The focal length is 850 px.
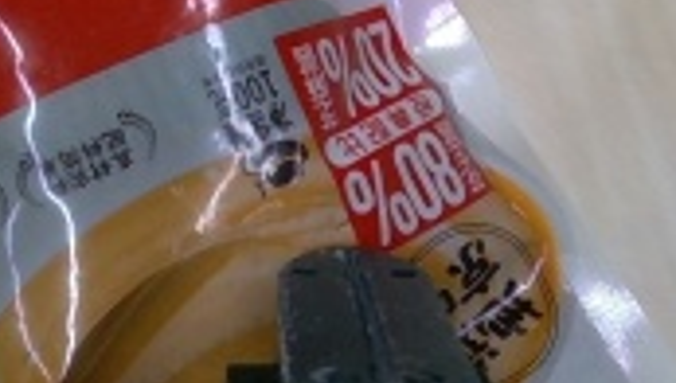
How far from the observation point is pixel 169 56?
0.295 ft

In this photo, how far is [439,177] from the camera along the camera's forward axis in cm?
9.6

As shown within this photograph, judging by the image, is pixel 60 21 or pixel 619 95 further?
pixel 619 95

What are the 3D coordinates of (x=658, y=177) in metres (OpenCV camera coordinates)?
(0.045, -0.002, 0.126)

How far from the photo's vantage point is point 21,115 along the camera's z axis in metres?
0.086

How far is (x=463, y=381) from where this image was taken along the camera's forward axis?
7.4 centimetres

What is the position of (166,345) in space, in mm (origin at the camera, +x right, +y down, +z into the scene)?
(-18, 16, 86)

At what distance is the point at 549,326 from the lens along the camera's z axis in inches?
3.88

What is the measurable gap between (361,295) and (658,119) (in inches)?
2.58

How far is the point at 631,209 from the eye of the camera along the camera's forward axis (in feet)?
0.406

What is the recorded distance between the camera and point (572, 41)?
5.27 inches

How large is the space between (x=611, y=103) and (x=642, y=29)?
0.047 ft

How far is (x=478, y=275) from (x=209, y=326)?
0.030m

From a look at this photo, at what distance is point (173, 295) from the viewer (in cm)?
8.7

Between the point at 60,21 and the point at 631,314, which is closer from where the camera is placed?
the point at 60,21

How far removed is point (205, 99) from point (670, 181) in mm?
71

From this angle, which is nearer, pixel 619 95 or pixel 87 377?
pixel 87 377

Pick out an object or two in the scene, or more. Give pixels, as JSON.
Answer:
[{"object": "red-edged pouch", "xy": [216, 177]}]
